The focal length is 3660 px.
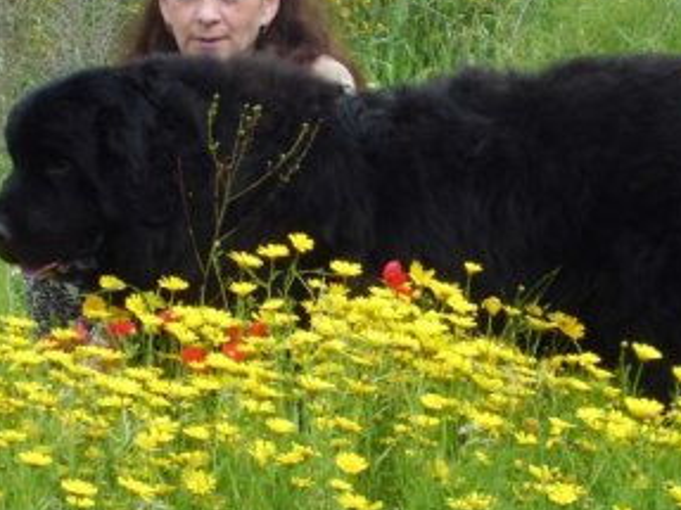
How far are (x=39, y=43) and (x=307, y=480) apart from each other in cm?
1108

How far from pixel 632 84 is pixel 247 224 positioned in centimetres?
106

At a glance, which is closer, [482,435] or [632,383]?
[482,435]

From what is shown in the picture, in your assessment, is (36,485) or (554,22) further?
(554,22)

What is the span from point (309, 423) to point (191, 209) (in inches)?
114

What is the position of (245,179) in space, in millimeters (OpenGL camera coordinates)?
(-247, 198, -9537)

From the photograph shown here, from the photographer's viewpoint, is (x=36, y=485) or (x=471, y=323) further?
(x=471, y=323)

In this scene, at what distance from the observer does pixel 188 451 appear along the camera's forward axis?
21.3 feet

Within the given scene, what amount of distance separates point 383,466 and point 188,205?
2836mm

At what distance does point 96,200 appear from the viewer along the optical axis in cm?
976

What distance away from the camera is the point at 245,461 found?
6378 millimetres

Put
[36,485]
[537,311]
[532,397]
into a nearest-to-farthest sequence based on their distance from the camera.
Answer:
[36,485] → [532,397] → [537,311]

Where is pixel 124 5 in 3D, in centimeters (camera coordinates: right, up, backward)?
(-106, 122, -1796)

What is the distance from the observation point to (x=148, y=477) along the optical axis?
241 inches

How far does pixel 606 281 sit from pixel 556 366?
1260 millimetres

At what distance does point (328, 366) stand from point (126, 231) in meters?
2.94

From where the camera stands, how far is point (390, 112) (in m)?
9.73

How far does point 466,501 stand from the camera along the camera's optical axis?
6.11m

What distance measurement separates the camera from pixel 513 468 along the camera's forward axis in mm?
6887

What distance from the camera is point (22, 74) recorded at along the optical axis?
16.8 meters

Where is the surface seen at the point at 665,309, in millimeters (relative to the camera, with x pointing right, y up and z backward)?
(796, -134, -8966)

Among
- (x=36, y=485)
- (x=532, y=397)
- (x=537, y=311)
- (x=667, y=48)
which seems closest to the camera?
(x=36, y=485)

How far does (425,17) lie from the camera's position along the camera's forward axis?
62.6 feet
